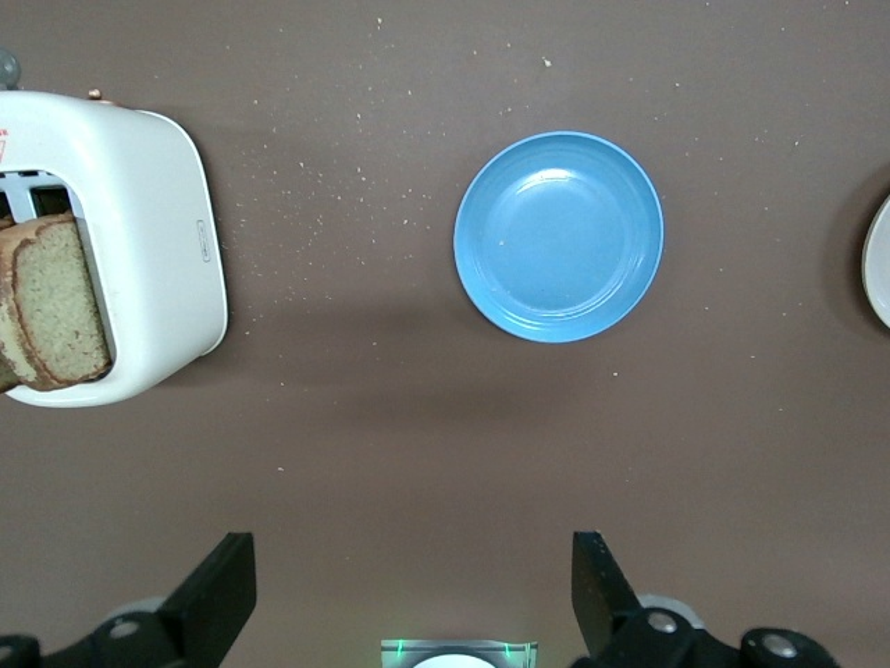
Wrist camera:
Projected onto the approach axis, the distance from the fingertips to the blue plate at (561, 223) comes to 15 inches.
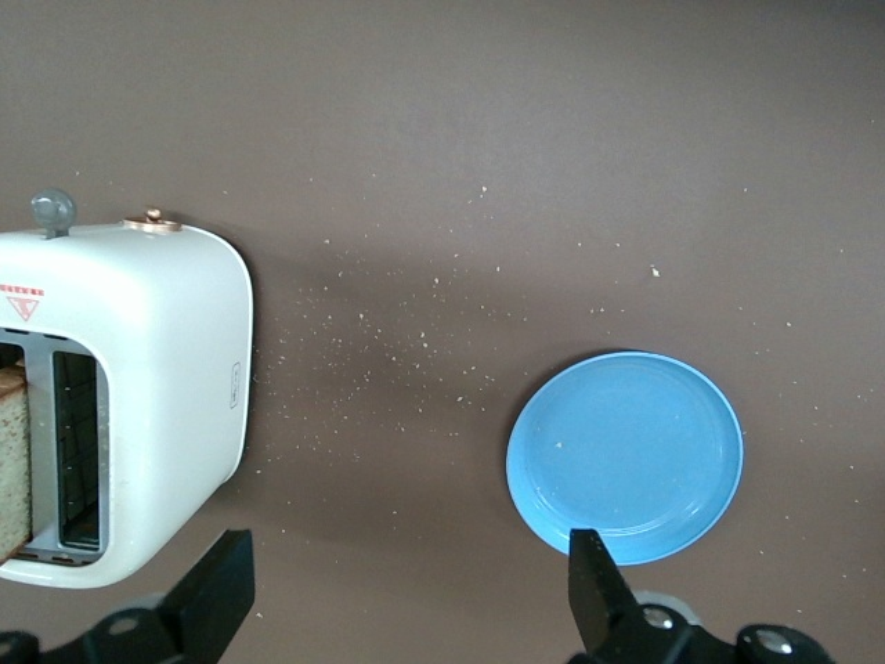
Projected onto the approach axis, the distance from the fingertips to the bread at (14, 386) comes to 5 inches.
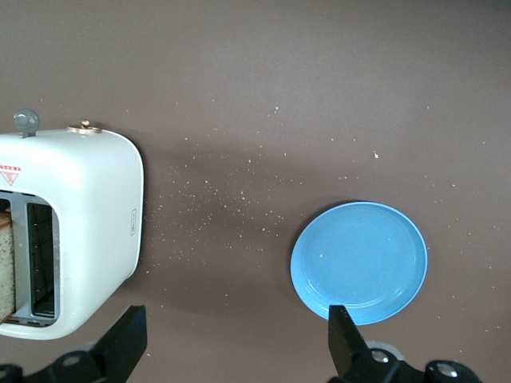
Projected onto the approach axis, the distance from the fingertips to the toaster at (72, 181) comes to 5 inches.
